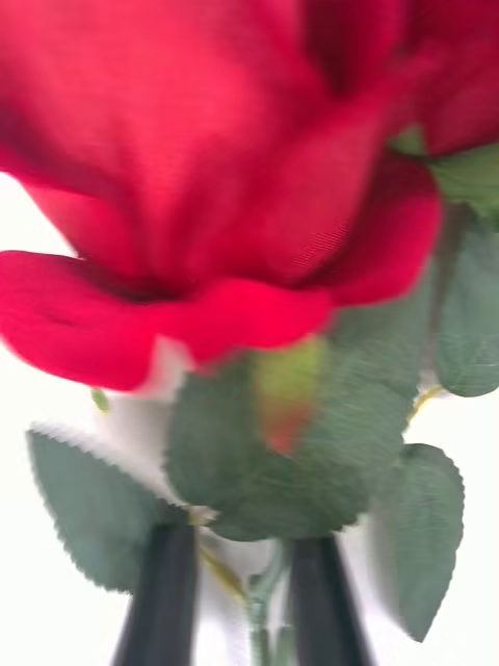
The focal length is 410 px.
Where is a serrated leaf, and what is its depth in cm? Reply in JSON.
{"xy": [423, 507], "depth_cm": 11.2}
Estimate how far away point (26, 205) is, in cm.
11.5
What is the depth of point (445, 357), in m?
0.115
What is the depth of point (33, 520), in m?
0.110
